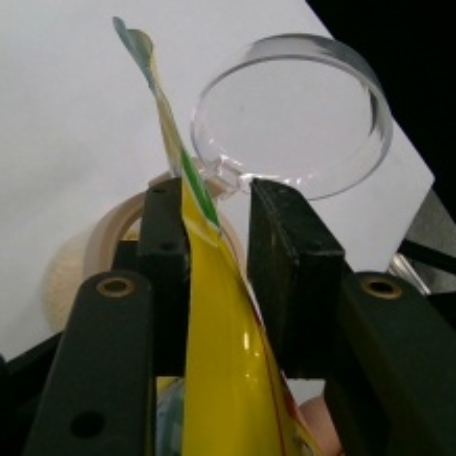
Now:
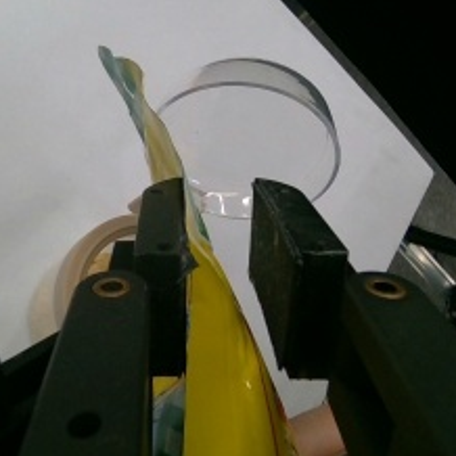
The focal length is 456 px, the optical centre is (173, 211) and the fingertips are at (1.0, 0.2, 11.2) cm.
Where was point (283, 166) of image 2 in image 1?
[325, 149]
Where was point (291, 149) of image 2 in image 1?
[338, 132]
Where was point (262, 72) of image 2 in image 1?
[324, 48]
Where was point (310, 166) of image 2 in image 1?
[354, 150]
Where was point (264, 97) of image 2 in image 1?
[322, 74]
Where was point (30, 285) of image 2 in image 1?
[45, 257]
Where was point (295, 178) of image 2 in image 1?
[336, 163]
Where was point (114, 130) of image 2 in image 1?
[136, 104]
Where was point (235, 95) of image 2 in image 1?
[287, 71]
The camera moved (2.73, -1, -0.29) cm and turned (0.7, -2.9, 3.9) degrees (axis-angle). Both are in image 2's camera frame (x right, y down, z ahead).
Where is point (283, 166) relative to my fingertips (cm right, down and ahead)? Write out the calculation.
Match in image 1: (325, 149)
Lens distortion: small
With the camera's turn undone = (325, 149) rotated by (-0.7, 2.9, -3.9) degrees = (346, 142)
Parallax in x = 346 - 283 = 63 px
Pixels from centre = 346 - 173 = 173 px
Depth = (focal length * move right - pixels from centre * move ahead) / parallax = (456 * 2.73 - 173 * (-0.29)) / 63 = (1244.88 - (-50.17)) / 63 = 1295.05 / 63 = 20.6 cm
Right of the camera = (x - centre x) * depth / focal length = (283 - 173) * 20.6 / 456 = 5.0 cm
Down from the camera = (y - centre y) * depth / focal length = (166 - 211) * 20.6 / 456 = -2.0 cm
Offset = (right, down, depth) - fingertips = (5.0, -2.0, 20.6) - (1.0, 0.2, 11.2) = (4.0, -2.2, 9.4) cm
Would closing now pinch that exact spot? no
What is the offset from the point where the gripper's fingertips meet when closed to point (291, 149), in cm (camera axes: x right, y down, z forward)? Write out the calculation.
Match in image 1: (338, 132)
Lens distortion: small
With the camera's turn undone = (338, 132) rotated by (-0.7, 2.9, -3.9) degrees = (358, 124)
Parallax in x = 358 - 291 = 67 px
Pixels from centre = 358 - 173 = 185 px
Depth = (focal length * move right - pixels from centre * move ahead) / parallax = (456 * 2.73 - 185 * (-0.29)) / 67 = (1244.88 - (-53.65)) / 67 = 1298.53 / 67 = 19.4 cm
Right of the camera = (x - centre x) * depth / focal length = (291 - 173) * 19.4 / 456 = 5.0 cm
Down from the camera = (y - centre y) * depth / focal length = (149 - 211) * 19.4 / 456 = -2.6 cm
Offset = (right, down, depth) - fingertips = (5.0, -2.6, 19.4) - (1.0, 0.2, 11.2) = (4.0, -2.8, 8.2) cm
Would closing now pinch that exact spot? no
